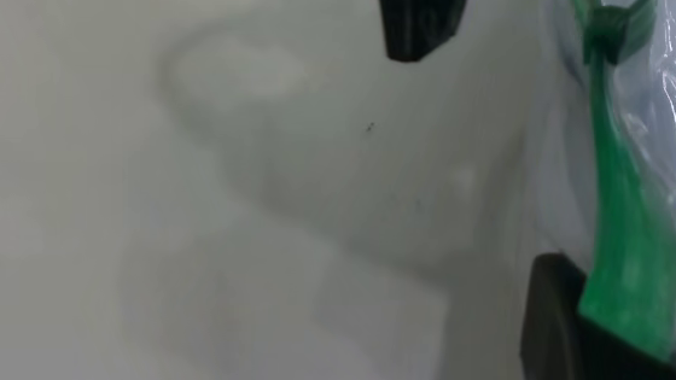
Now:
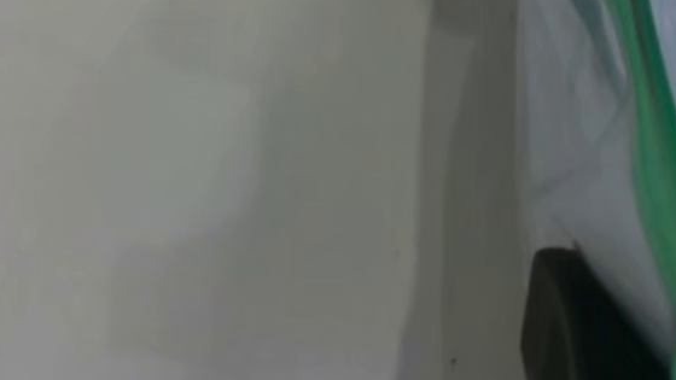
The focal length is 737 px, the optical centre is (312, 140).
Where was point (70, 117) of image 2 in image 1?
out of view
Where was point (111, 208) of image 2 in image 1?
out of view
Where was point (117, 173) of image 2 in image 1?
out of view
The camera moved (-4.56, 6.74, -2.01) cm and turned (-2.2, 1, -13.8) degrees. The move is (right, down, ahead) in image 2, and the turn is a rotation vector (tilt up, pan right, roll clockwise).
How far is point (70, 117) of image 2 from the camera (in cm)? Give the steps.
Same point in image 1: out of view, so can't triangulate
Estimated depth ~ 23.1 cm
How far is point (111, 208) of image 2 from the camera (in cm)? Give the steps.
Same point in image 1: out of view, so can't triangulate
Estimated depth ~ 21.9 cm
